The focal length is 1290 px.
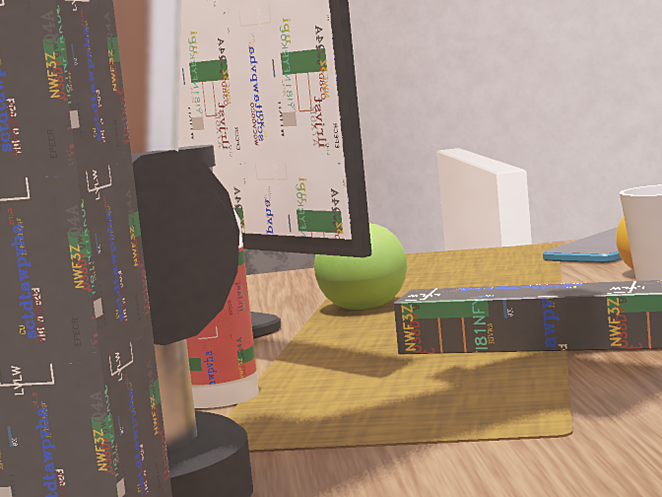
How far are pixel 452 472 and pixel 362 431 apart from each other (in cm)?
9.3

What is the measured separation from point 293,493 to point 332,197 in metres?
0.251

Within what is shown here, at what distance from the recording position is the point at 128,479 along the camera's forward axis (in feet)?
1.610

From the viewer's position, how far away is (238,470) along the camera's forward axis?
612 millimetres

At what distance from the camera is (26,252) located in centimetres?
47.2

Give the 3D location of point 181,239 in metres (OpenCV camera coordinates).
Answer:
(-0.068, -0.004, 0.590)

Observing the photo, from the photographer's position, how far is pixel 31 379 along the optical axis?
480 mm

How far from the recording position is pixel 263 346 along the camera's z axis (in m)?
0.978

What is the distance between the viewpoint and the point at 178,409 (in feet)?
2.003

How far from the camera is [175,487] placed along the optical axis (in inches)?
22.90

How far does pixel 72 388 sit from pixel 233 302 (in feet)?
1.093

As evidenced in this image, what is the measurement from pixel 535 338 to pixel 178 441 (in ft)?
1.097

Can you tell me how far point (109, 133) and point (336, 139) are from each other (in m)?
0.341

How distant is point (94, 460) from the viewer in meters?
0.480

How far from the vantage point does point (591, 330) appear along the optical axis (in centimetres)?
85.7

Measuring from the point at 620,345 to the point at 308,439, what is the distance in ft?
0.808

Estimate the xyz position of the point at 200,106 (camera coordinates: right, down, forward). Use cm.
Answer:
(-9.4, -10.2, 92.7)

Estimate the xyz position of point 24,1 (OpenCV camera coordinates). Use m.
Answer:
(-0.108, -0.087, 0.457)
